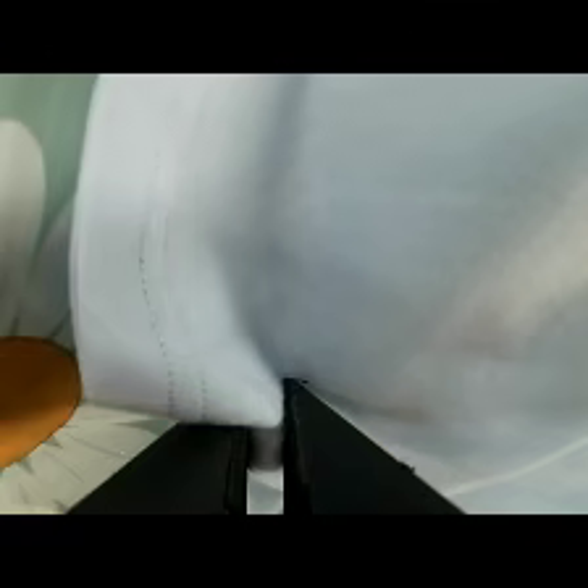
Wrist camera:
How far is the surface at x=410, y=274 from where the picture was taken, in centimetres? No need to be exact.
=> It's roughly 12cm from the lens.
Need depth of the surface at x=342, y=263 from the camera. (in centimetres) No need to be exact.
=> 12cm or so.
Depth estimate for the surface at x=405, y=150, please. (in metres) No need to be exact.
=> 0.11m, roughly.
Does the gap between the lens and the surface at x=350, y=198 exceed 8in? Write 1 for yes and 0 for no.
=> 0
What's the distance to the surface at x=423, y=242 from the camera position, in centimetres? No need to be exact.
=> 12cm or so.
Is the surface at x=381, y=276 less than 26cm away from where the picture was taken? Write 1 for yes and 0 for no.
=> 1
